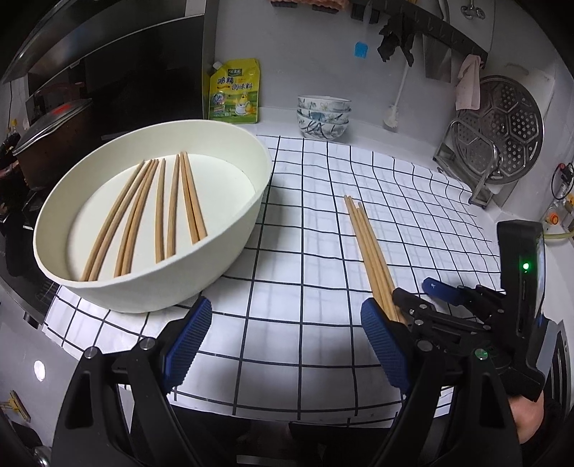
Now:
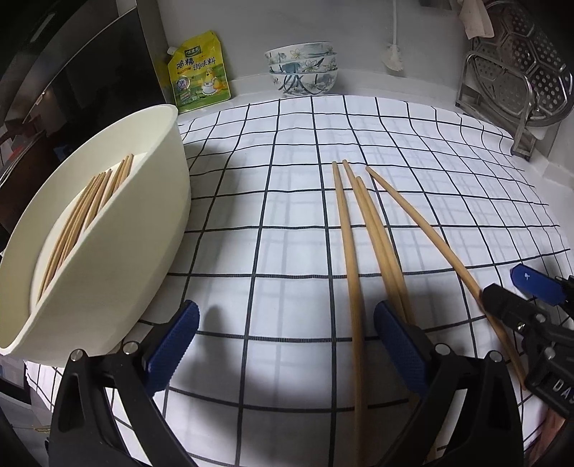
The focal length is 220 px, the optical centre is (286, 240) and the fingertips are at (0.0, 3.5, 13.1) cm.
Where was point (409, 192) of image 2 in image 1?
[386, 221]
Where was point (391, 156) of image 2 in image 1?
[378, 197]
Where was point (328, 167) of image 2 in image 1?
[339, 198]
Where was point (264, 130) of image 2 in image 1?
[293, 162]
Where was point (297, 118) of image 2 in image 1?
[316, 157]
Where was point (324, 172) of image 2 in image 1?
[337, 202]
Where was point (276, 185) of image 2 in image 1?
[308, 204]
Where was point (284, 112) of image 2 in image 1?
[306, 151]
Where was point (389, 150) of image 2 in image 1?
[376, 193]
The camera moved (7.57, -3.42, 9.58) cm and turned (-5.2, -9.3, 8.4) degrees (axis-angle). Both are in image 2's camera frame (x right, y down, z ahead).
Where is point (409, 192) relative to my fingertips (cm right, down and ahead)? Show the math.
Same point in image 1: (386, 221)
Lens distortion: too large to triangulate
Depth: about 17.0 cm
Right of the camera: about 10.9 cm
Down from the camera: about -4.3 cm
Offset = (right, down, depth) - fingertips = (10.9, -4.3, 17.0) - (0.0, 3.5, 13.1) = (10.9, -7.8, 3.9) cm
Between the fingers? no
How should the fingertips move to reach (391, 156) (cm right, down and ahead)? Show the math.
Same point in image 1: (378, 197)
Lens distortion: too large to triangulate
Depth: about 20.4 cm
Right of the camera: about 11.3 cm
Down from the camera: about -9.0 cm
Offset = (right, down, depth) - fingertips = (11.3, -9.0, 20.4) - (0.0, 3.5, 13.1) = (11.3, -12.5, 7.3) cm
Between the fingers? no
